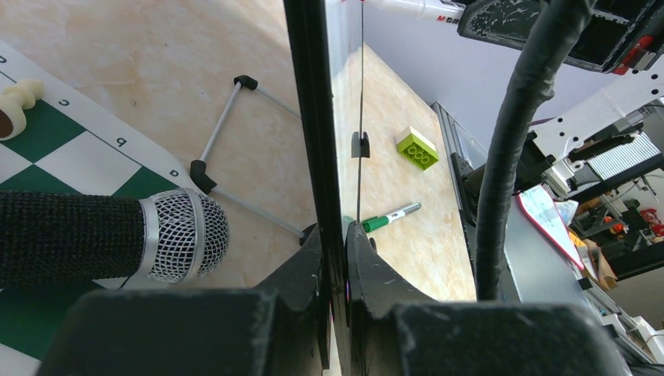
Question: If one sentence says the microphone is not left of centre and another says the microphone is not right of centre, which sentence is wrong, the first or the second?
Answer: the first

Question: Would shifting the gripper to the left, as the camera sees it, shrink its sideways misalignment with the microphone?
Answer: yes

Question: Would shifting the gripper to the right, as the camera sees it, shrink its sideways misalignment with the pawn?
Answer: no

